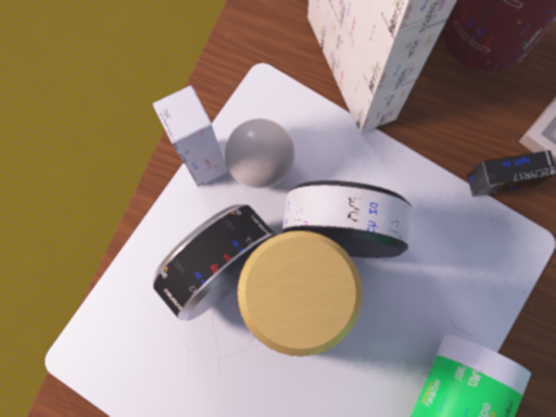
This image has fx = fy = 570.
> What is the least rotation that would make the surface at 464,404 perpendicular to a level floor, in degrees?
71
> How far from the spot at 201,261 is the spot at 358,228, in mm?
97
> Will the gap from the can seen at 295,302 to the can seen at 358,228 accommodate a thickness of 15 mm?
No.
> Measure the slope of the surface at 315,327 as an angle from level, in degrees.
0
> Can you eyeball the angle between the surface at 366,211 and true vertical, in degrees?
80
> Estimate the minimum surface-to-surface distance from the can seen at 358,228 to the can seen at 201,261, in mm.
4
